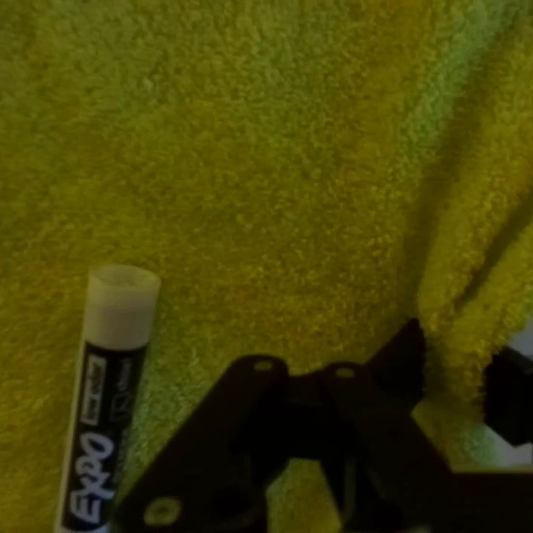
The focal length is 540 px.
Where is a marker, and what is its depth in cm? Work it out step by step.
Pixel: (123, 286)
Edges: (74, 396), (133, 404)
Size in the image = √((133 − 74)² + (404 − 396)²) = 60 px
True size ≈ 1.7 cm
Distance = focal length × true size / size in the image = 540 × 1.7 / 60 = 15.3 cm
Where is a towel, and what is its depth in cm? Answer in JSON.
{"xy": [364, 165], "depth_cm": 15.1}
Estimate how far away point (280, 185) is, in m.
0.154
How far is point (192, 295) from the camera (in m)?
0.163
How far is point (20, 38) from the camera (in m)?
0.142
